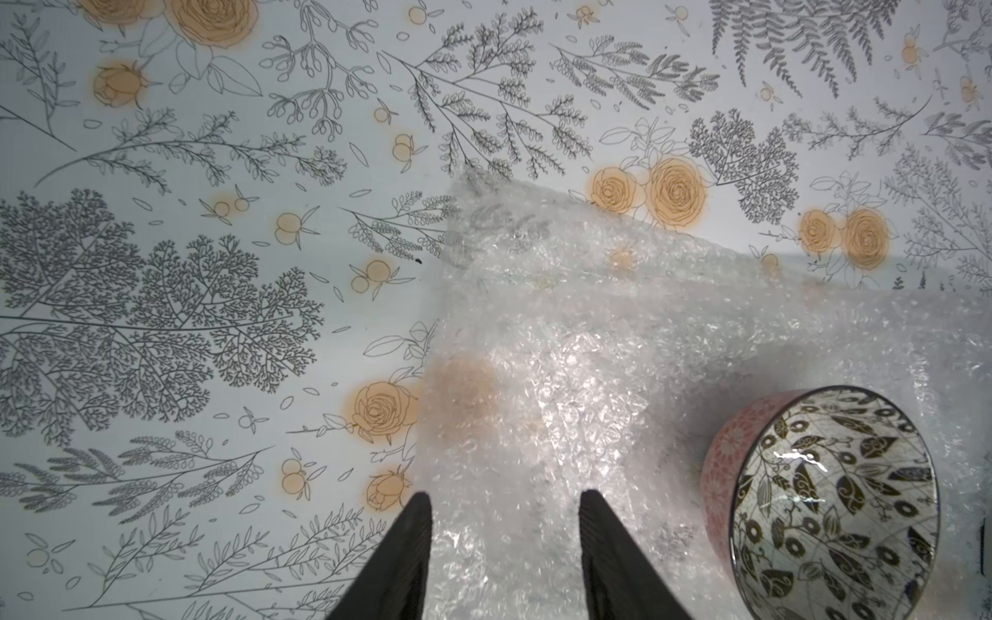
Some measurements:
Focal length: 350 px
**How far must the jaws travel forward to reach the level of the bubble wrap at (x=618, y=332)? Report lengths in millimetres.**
114

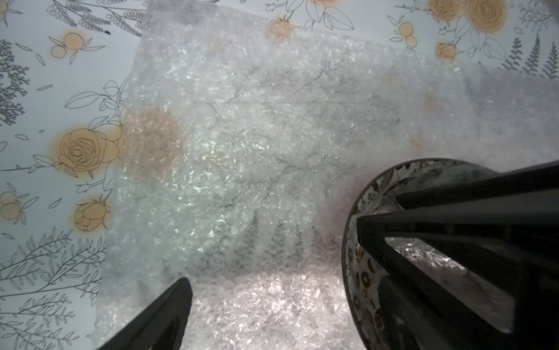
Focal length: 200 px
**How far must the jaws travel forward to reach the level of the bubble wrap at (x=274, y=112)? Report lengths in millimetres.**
84

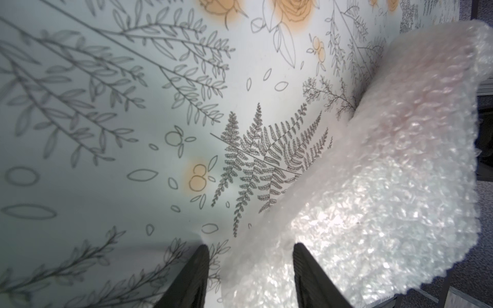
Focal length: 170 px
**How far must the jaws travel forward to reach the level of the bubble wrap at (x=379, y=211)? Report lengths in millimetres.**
27

